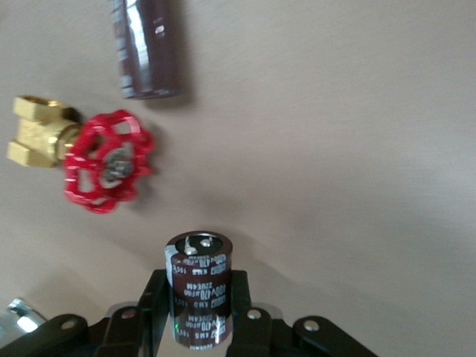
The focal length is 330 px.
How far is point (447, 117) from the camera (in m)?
0.158
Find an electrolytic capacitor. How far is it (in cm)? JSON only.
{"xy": [198, 296], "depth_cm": 14.2}
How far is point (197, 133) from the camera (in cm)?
17.8
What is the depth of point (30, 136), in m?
0.168
